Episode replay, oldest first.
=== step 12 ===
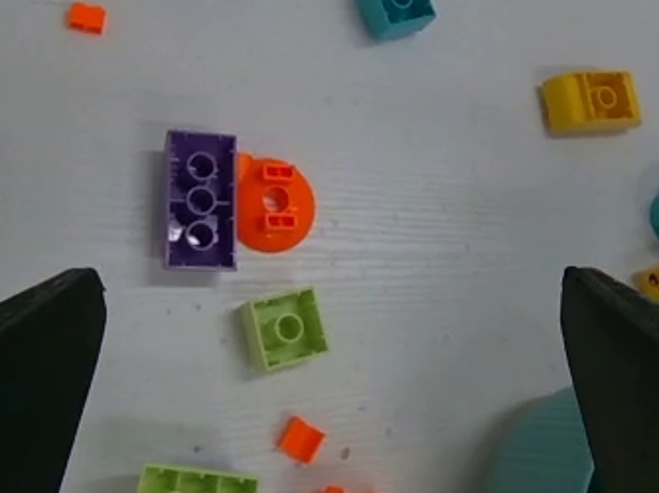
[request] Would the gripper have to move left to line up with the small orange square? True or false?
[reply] true
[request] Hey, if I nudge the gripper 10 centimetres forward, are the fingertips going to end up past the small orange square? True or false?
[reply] true
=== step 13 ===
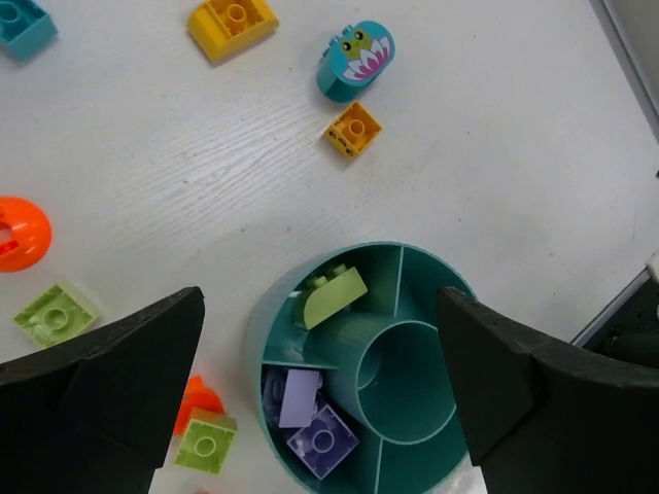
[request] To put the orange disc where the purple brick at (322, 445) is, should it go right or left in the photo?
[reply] right
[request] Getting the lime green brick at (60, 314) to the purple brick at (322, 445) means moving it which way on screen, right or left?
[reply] right
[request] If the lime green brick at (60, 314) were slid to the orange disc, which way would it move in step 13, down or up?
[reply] up
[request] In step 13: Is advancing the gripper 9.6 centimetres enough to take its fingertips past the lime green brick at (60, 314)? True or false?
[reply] true
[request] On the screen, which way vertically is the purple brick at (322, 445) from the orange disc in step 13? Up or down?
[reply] down
